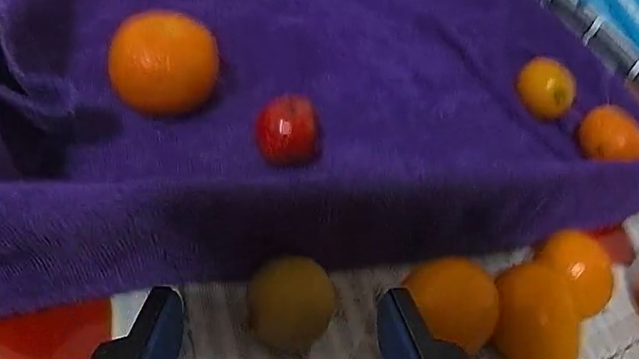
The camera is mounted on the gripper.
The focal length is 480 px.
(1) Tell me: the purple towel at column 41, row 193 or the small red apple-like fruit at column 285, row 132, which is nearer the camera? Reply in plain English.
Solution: The purple towel is nearer the lens.
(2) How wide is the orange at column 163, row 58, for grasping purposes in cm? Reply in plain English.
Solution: Best guess: 3.9 cm.
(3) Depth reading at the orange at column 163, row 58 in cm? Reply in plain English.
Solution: Maybe 15.6 cm.
